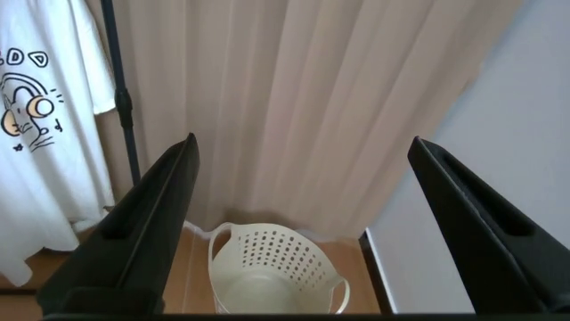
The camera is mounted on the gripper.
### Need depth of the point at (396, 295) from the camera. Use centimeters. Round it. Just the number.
108

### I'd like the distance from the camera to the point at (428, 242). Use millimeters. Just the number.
949

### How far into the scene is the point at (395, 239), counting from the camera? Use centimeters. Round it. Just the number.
111

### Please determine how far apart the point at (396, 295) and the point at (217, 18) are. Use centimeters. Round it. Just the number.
112

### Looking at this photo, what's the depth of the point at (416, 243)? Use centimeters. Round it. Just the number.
100

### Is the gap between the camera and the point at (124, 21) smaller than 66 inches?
Yep.

